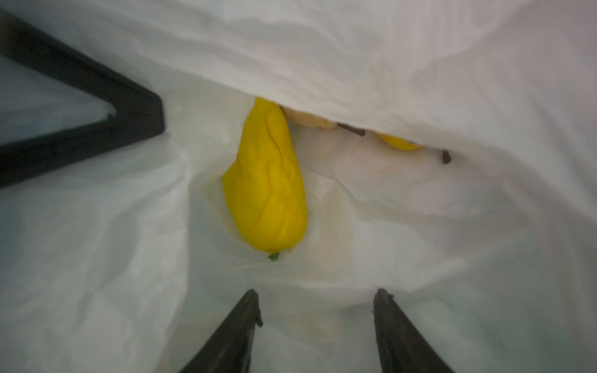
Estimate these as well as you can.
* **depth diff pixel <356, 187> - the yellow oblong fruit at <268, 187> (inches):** 1
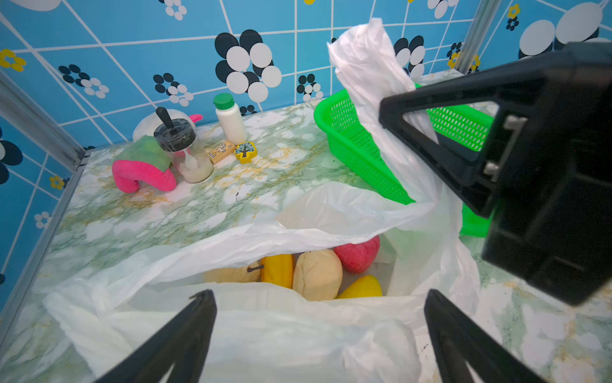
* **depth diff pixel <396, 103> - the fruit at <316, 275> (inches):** -6
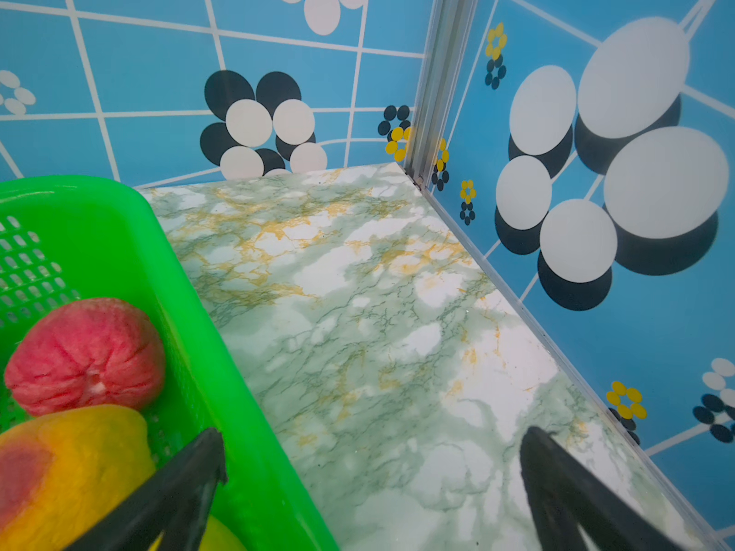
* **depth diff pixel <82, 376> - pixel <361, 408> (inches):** -3
